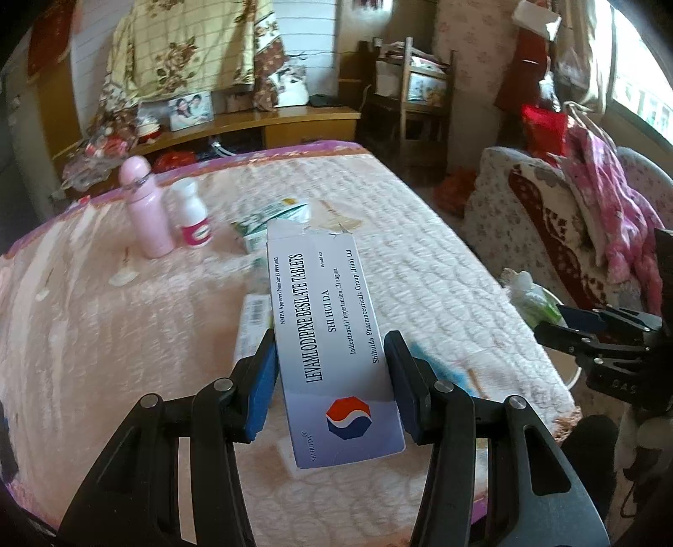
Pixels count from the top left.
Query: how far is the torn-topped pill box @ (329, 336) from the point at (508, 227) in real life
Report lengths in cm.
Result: 97 cm
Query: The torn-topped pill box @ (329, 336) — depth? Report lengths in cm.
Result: 11 cm
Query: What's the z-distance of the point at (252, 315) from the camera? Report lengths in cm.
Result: 24 cm
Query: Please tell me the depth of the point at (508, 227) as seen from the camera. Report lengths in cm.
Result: 79 cm
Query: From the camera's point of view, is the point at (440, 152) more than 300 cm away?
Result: No
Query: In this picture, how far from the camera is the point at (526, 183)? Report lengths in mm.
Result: 639 mm
